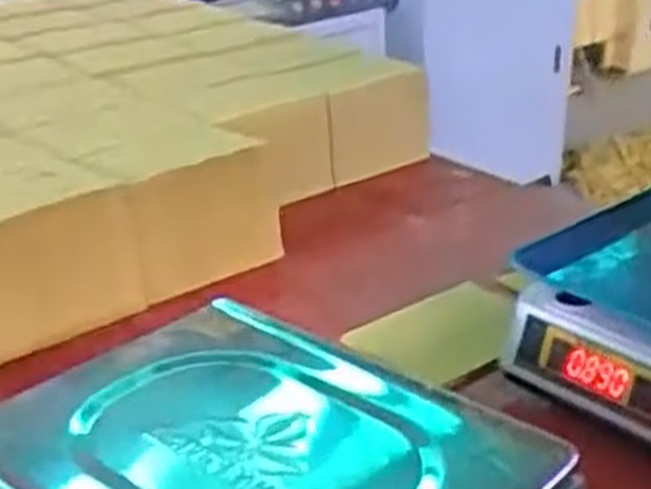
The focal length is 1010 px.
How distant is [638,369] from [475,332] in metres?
0.271

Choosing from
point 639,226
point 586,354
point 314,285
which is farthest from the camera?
point 314,285

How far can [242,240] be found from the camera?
3.226 feet

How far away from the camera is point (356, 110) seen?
1.230m

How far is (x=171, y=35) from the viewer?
1.442 m

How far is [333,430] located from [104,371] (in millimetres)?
163

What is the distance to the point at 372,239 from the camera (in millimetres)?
1181

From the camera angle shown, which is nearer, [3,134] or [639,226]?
[639,226]

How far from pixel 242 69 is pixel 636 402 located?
0.709 metres

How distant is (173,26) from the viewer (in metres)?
1.487

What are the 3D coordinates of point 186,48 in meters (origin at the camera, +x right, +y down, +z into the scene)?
(-0.186, -0.263, 1.396)

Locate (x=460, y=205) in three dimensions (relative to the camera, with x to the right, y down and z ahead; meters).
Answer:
(0.165, -0.047, 1.226)

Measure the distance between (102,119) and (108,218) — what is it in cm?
16.0

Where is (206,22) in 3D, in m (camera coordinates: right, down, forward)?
(-0.169, -0.318, 1.491)

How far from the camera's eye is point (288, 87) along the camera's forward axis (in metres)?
1.265

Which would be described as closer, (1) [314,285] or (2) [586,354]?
(2) [586,354]

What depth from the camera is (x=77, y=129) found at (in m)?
1.007

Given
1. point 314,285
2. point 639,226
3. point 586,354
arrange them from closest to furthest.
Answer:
1. point 586,354
2. point 639,226
3. point 314,285

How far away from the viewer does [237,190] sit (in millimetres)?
958

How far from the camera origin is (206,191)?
3.061 feet

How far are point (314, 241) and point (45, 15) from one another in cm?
60.9

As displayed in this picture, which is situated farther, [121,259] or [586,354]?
[121,259]

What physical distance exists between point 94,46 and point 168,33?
108mm
